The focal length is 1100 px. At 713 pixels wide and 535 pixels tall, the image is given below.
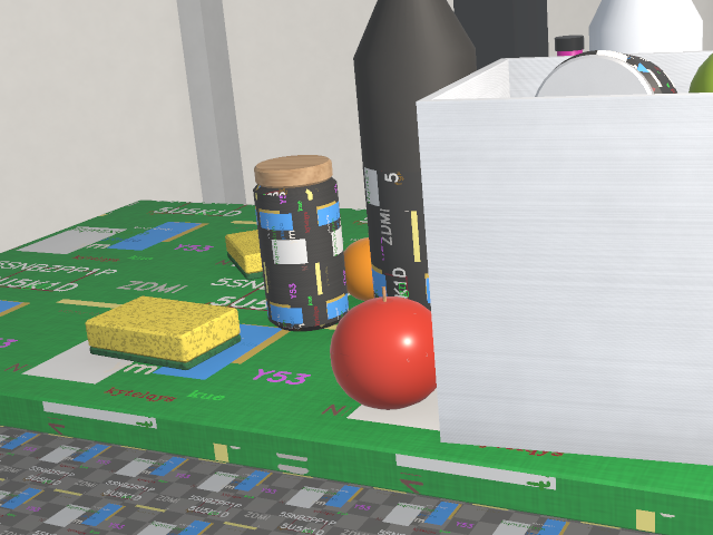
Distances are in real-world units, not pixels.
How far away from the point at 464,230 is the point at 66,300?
54.9cm

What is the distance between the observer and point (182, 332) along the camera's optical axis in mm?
870

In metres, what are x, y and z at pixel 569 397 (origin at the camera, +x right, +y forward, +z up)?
(0.130, 0.666, -0.079)

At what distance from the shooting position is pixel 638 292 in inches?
24.80

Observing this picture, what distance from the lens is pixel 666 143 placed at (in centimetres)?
59.9

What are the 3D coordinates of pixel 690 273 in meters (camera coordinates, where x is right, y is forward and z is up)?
(0.189, 0.615, -0.003)

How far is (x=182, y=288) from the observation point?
3.565 ft

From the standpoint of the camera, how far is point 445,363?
2.265 ft

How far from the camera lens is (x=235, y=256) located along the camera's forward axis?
113.0 centimetres

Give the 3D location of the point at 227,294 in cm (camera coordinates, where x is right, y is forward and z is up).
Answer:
(-12.2, 105.2, -2.6)

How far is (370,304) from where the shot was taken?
2.466 feet

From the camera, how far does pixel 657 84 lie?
683 millimetres

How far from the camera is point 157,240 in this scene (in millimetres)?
1277

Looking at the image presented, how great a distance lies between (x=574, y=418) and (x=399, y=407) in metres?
0.130

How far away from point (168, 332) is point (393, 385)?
22.7cm

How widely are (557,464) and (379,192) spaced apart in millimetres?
238
